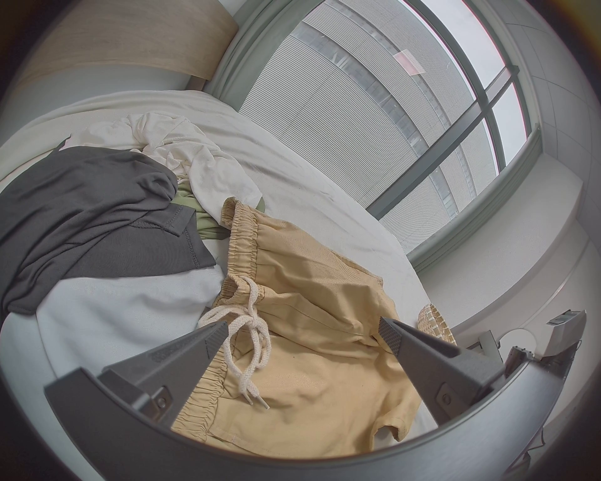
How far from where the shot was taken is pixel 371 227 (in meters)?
0.901

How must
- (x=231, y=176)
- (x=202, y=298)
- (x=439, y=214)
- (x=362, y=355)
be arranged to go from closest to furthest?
(x=202, y=298) < (x=362, y=355) < (x=231, y=176) < (x=439, y=214)

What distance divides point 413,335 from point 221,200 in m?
0.268

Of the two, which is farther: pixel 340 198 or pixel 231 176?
pixel 340 198

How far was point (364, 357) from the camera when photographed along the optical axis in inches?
8.71

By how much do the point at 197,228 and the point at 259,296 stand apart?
124mm

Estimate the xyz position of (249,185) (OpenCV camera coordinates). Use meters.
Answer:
(-0.096, -0.105, 0.291)

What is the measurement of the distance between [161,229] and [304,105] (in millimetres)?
1167

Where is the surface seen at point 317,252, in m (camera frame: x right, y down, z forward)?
(0.021, 0.014, 0.191)

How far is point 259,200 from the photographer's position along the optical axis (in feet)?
1.001

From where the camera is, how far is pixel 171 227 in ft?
0.472

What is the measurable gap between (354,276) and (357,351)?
126 millimetres

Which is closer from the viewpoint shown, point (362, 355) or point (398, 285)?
point (362, 355)

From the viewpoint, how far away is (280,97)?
0.838m

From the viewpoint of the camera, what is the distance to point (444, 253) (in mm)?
1442

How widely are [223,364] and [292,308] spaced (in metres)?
0.089

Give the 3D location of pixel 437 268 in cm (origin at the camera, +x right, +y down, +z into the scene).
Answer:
(156.8, 31.7, 147.9)

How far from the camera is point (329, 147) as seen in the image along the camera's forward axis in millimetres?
1067

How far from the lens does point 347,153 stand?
3.596 ft

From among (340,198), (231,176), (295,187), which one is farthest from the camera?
(340,198)

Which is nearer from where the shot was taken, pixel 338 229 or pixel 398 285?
pixel 338 229

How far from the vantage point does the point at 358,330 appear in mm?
200
